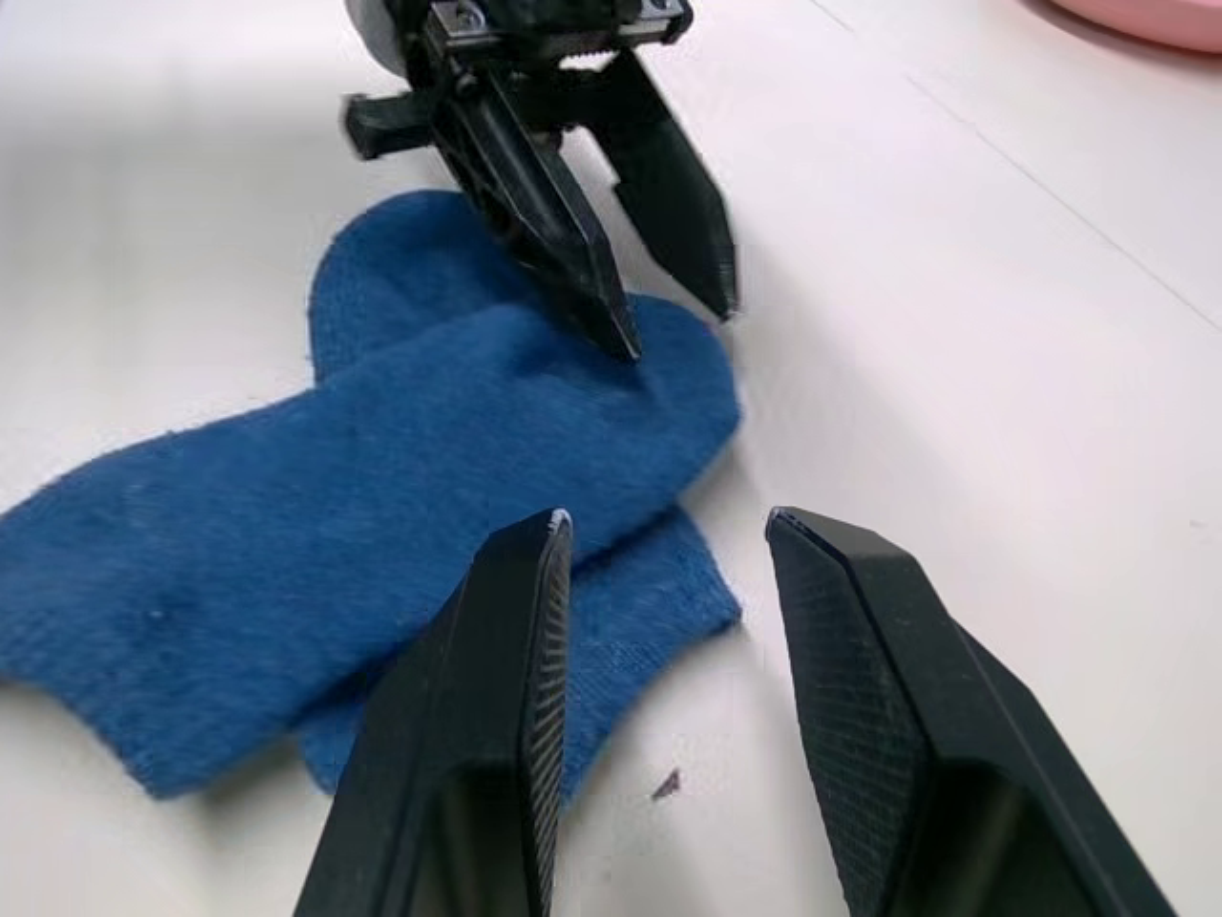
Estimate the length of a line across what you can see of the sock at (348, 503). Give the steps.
Physical size ≈ 15.7 cm
Edges: (39, 684), (681, 310)
Size in pixels = √((681 - 39)² + (684 - 310)²) = 743 px
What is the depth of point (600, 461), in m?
0.16
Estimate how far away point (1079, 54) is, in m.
0.37
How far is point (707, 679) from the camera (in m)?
0.15
